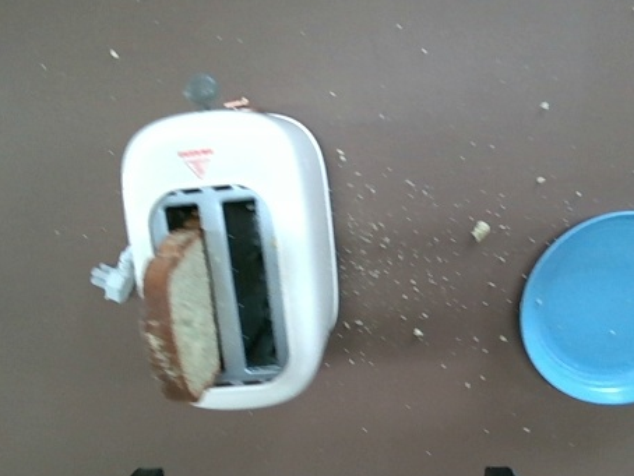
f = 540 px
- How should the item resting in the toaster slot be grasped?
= Gently, by its exposed upper part
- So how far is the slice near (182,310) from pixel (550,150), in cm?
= 37.0
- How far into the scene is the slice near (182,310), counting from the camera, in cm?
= 34.5
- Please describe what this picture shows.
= A white toaster with a slice of bread in one slot lies on a brown surface scattered with crumbs, with part of a blue plate visible at the right.
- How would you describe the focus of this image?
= Slightly soft and blurry
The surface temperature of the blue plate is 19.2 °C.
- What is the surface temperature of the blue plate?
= The surface temperature of the blue plate is 19.2 °C.
